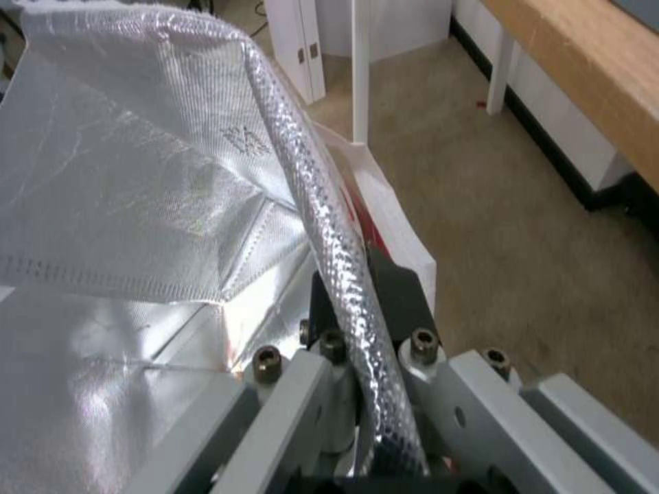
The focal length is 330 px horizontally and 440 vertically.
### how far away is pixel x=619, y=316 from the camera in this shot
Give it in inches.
Around 32.5 in

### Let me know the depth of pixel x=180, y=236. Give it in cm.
Around 24.1 cm

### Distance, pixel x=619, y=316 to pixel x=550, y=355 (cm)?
Around 20.3 cm

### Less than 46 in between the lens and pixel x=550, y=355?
Yes

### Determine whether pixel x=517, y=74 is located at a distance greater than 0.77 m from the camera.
Yes

